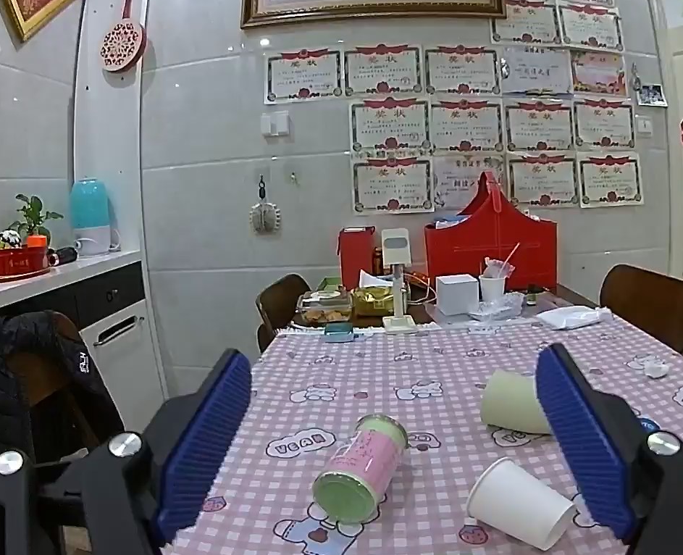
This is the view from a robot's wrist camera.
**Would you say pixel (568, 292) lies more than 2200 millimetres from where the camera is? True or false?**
False

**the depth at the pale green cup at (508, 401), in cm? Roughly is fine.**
53 centimetres

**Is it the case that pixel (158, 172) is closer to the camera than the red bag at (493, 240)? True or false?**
False

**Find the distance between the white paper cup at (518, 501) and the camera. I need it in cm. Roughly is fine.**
35 centimetres

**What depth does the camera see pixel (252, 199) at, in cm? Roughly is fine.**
157 centimetres

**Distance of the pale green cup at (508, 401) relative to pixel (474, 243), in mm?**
833 millimetres

